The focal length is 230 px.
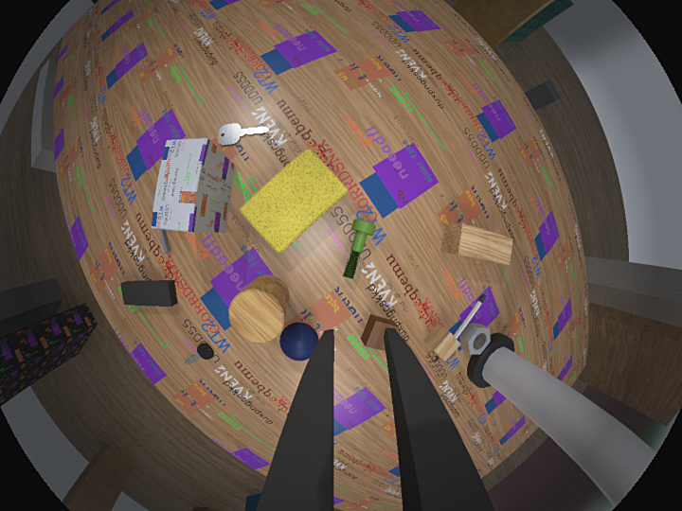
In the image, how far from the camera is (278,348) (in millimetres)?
237

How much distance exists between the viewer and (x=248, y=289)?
16.6cm

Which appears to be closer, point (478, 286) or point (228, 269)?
point (228, 269)

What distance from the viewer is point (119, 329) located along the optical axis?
0.660ft

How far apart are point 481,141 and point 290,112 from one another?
0.253m

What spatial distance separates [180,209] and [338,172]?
0.155 meters

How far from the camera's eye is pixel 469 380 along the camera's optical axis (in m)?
0.285

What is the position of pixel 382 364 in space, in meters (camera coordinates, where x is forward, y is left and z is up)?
(0.257, -0.050, -0.133)

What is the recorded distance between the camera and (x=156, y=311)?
0.211m

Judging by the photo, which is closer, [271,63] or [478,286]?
[271,63]

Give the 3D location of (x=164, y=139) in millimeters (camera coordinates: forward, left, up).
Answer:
(194, 209, 137)

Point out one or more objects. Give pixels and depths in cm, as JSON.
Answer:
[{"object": "bolt", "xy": [358, 244], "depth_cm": 22.2}, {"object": "cube", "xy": [441, 342], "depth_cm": 23.5}, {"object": "ball", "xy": [298, 341], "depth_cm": 20.1}, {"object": "box", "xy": [193, 187], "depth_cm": 13.8}, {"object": "block", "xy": [376, 331], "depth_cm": 22.9}, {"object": "cylinder", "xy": [260, 309], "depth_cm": 16.5}]

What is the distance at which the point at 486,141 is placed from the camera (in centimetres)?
25.5

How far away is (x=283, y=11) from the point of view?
194 mm

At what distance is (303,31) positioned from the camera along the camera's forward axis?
204mm

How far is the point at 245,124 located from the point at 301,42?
0.468 feet

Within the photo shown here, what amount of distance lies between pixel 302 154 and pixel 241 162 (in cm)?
7.1
